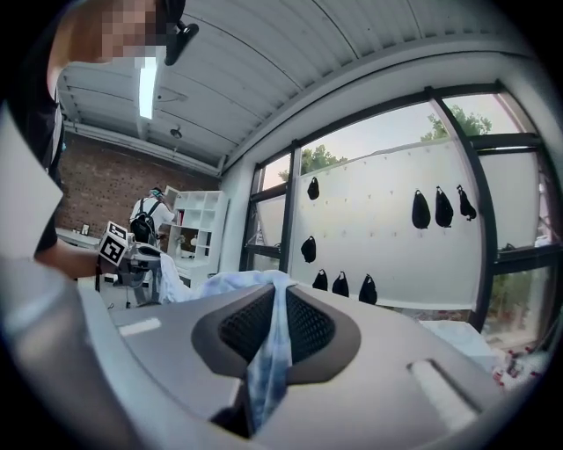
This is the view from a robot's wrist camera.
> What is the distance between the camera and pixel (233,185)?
228.4 cm
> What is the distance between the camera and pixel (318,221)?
130.2 cm
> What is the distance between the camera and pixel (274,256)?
155.5 cm
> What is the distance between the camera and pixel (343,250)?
105.3 cm
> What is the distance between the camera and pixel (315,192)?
138.7 cm
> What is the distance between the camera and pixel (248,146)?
205.0 cm
